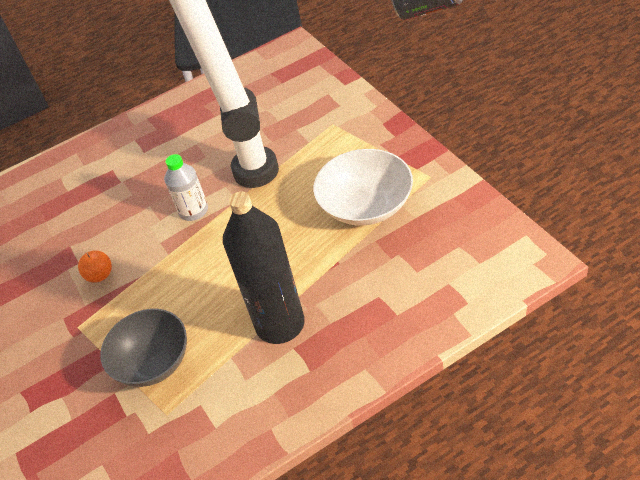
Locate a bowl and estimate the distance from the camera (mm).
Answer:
(363, 186), 1501 mm

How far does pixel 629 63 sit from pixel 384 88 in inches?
36.60

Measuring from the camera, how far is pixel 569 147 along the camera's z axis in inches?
105.26

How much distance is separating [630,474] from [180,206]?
1.301 m

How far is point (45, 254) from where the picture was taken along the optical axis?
59.68 inches

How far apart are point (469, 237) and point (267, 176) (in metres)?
0.421

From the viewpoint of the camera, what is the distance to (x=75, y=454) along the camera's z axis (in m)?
1.218

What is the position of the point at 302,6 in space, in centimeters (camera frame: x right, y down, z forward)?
(-8.0, -106.2, 349.2)

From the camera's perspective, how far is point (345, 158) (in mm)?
1493

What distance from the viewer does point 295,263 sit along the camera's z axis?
4.615 feet

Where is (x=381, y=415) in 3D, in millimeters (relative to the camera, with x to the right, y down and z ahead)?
(170, 484, 2117)

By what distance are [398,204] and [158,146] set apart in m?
0.573

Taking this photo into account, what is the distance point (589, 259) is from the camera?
2354mm

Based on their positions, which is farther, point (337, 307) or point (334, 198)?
point (334, 198)

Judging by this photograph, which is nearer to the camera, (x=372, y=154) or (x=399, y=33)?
(x=372, y=154)

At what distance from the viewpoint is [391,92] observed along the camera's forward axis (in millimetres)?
3007

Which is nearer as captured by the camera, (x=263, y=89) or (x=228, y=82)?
(x=228, y=82)

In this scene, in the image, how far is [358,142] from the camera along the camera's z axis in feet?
5.227
